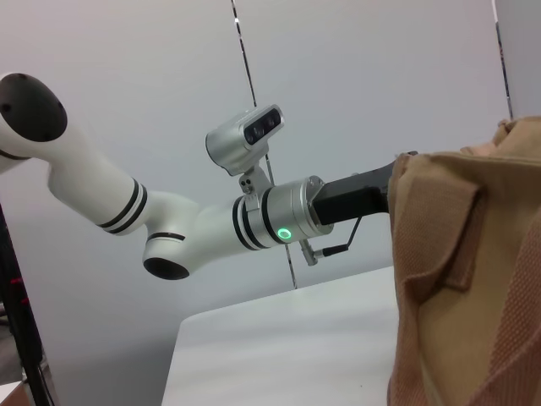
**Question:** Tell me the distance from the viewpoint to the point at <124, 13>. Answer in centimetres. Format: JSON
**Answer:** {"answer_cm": 79.9}

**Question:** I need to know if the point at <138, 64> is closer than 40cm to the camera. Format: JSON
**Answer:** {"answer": false}

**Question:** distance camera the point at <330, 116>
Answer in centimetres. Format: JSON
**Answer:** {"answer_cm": 84.5}

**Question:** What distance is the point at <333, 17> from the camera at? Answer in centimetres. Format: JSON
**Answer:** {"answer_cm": 82.4}

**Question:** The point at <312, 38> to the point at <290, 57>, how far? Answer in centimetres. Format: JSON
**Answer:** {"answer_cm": 4.6}

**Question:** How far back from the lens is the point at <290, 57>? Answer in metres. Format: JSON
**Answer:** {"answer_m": 0.828}

